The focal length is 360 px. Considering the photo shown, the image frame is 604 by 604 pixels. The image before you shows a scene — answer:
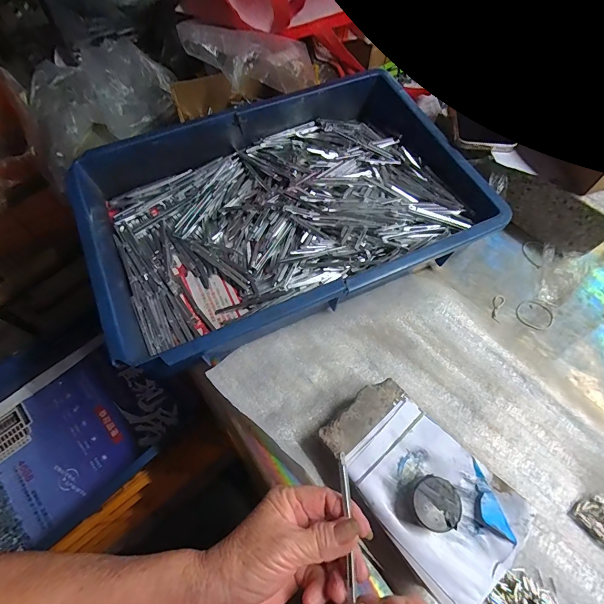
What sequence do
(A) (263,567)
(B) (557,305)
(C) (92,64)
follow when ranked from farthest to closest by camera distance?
(C) (92,64) > (B) (557,305) > (A) (263,567)

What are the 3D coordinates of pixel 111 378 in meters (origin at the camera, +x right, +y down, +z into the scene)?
(-0.336, 0.134, 0.629)

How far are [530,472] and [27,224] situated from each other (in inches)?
40.20

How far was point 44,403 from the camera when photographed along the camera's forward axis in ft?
1.982

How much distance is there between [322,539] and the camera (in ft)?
0.798

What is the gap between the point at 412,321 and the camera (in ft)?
1.280

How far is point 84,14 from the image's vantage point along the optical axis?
514mm

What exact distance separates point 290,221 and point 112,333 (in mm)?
224

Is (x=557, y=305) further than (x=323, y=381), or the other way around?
(x=557, y=305)

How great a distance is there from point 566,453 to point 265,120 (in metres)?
0.502

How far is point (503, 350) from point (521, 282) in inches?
4.16

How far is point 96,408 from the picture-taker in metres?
0.605

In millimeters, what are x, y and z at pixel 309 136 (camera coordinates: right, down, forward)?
(10, -227, 486)

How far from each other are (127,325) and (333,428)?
21.7 centimetres

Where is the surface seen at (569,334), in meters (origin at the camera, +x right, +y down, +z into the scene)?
(0.302, 0.037, 0.402)

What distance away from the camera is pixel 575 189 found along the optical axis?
1.278 feet

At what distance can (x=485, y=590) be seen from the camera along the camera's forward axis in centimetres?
26.9

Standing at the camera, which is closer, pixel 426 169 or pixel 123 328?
pixel 123 328

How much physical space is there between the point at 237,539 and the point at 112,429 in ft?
1.475

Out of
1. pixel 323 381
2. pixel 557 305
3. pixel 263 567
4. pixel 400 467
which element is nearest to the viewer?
pixel 263 567

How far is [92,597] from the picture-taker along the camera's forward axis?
0.229 meters

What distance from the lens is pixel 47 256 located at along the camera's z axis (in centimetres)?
67.6
